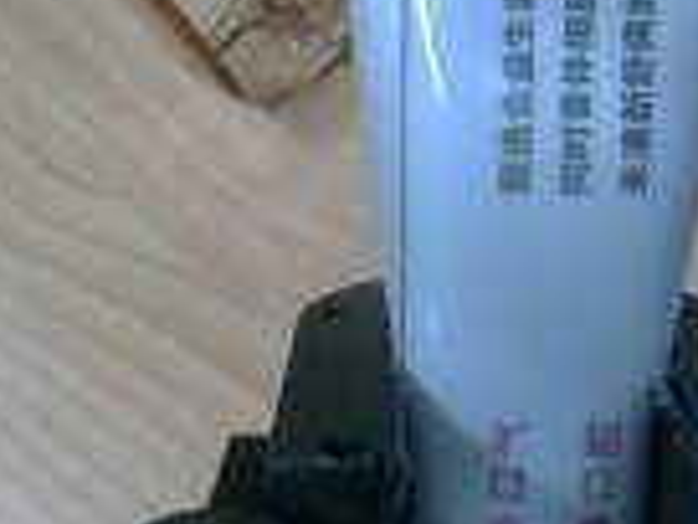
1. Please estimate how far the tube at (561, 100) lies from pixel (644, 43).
0.7 centimetres
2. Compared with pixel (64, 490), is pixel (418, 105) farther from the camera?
No
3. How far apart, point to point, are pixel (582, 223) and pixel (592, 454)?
1.8 centimetres
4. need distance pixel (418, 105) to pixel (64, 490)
16.0 centimetres
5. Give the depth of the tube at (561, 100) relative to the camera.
7.7 centimetres
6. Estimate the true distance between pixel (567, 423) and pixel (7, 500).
16.2 centimetres
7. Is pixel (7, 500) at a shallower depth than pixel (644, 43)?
No
